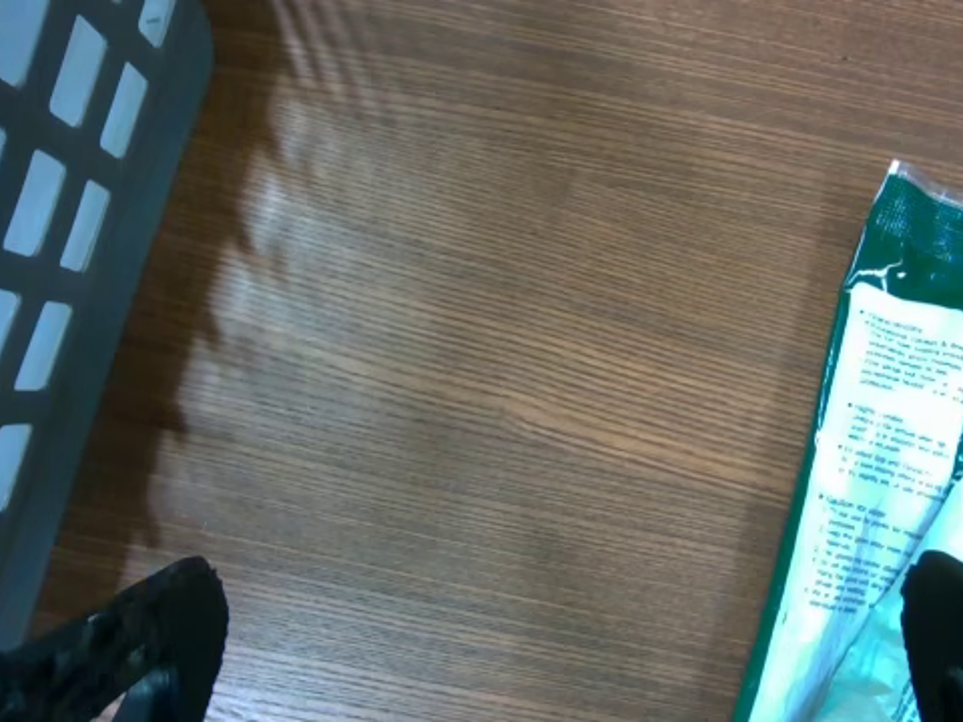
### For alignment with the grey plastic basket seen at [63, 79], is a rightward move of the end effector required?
no

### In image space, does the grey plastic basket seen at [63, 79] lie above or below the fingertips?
above

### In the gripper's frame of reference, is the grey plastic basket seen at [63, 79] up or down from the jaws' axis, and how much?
65 millimeters up

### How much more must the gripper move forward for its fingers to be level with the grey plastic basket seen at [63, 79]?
109 millimeters

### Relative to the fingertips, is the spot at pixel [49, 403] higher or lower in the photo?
higher

